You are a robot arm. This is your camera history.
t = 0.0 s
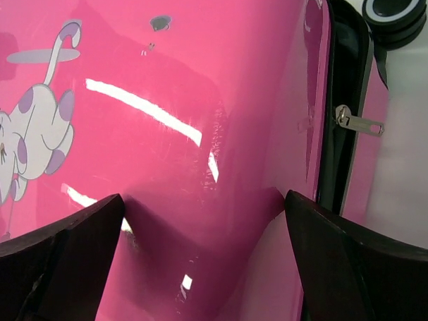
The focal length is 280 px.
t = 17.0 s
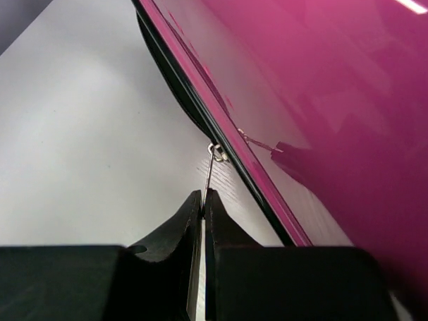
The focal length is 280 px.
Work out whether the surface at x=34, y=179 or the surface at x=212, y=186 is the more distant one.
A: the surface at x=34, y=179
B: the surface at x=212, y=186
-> A: the surface at x=34, y=179
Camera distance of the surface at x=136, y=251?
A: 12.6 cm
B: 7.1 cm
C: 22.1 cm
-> B: 7.1 cm
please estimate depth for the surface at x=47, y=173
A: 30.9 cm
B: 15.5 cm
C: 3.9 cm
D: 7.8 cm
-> A: 30.9 cm
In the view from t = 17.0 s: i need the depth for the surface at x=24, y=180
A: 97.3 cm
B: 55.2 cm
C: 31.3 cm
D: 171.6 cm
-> C: 31.3 cm
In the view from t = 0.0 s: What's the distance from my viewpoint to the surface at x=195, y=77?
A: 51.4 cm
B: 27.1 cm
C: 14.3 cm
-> C: 14.3 cm
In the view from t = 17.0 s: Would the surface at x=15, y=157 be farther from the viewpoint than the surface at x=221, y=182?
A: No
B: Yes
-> B: Yes
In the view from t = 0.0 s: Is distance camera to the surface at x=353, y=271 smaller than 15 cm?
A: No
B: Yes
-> B: Yes
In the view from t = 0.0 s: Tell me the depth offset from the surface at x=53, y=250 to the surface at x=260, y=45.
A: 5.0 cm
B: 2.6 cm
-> A: 5.0 cm
